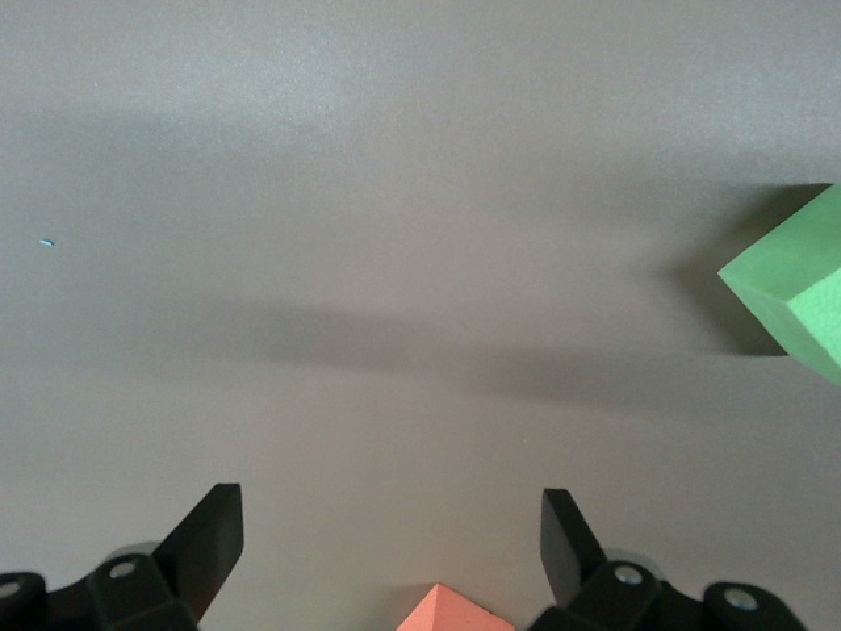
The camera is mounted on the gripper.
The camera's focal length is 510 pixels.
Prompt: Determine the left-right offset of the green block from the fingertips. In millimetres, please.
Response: right 155

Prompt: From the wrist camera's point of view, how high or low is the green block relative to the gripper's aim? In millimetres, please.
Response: up 76

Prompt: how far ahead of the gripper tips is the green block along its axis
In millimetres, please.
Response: 45

